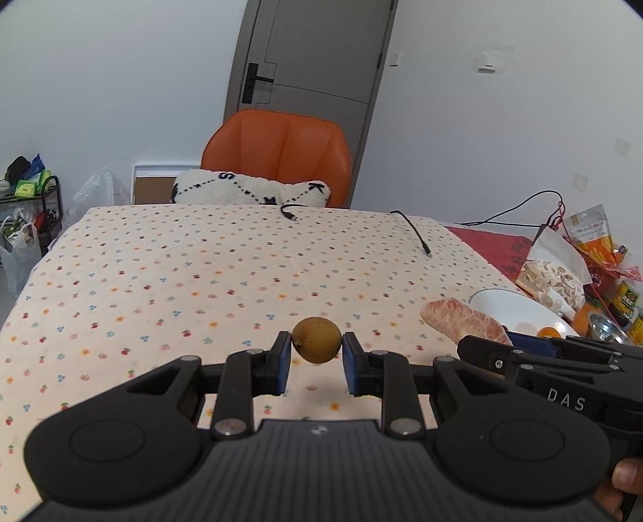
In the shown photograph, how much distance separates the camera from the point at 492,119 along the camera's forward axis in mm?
930

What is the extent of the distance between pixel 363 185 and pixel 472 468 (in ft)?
6.267

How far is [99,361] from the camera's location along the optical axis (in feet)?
0.593

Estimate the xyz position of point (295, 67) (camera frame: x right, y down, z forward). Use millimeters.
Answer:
(-131, -1130, 1407)

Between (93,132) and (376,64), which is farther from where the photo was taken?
(376,64)

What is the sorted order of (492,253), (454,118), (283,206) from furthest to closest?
(454,118) > (492,253) > (283,206)

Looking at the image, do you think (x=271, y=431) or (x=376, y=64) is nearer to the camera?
(x=271, y=431)

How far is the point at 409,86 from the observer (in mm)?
1357

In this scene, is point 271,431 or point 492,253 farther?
point 492,253

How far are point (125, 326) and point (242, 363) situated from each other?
0.194 metres

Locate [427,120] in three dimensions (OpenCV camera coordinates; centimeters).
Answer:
(53.4, -72.6, 127.5)

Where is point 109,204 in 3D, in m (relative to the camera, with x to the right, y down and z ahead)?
(-1.040, -0.316, 1.194)

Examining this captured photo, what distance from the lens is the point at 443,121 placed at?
1182 mm

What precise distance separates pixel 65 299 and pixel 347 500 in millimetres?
316

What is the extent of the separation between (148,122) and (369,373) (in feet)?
5.659

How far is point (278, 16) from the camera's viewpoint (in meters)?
1.192

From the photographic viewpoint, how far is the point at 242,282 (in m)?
0.317

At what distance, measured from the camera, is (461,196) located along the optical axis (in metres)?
1.136

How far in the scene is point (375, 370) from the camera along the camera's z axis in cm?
10.6

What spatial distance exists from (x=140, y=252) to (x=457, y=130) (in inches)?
50.54

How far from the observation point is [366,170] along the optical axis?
180.6 cm

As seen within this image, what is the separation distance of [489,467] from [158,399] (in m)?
0.078

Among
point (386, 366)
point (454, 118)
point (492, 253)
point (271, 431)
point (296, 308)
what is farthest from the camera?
point (454, 118)
